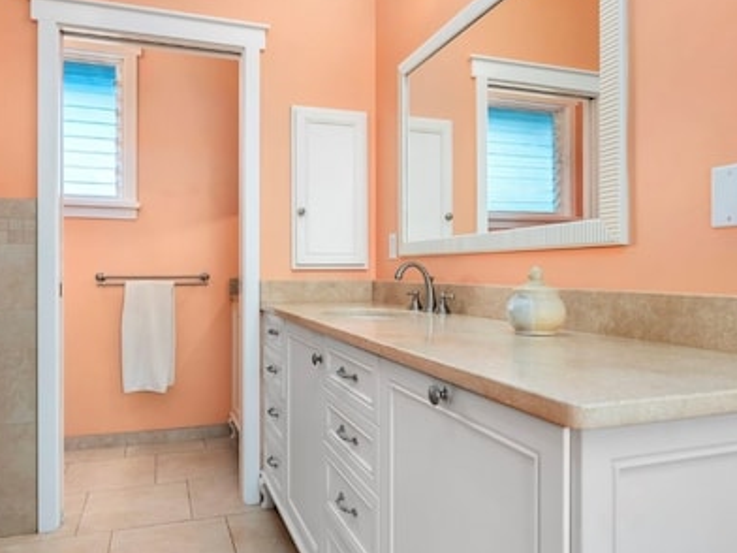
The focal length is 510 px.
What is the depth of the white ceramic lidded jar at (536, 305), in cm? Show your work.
Edges: (535, 267), (535, 334)
Real size ≈ 15.6 cm
Apparent size = 334 − 267 = 67 px
Distance = focal length × real size / apparent size = 510 × 15.6 / 67 = 118.7 cm
